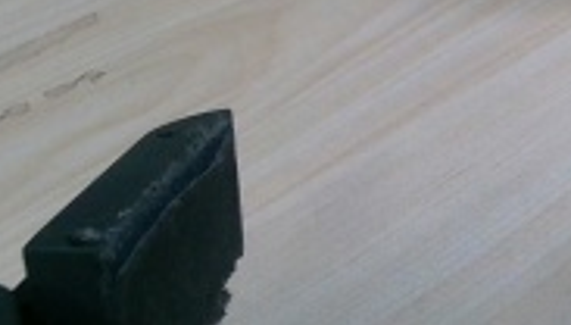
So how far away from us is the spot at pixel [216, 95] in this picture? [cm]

22.3

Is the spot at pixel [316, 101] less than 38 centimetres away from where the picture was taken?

Yes.

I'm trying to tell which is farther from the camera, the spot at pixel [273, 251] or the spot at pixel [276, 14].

spot at pixel [276, 14]

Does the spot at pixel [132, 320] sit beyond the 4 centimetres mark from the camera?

Yes.

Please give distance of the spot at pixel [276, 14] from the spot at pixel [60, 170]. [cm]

8.4

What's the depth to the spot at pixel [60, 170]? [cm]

22.1

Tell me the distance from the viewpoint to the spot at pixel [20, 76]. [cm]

24.5

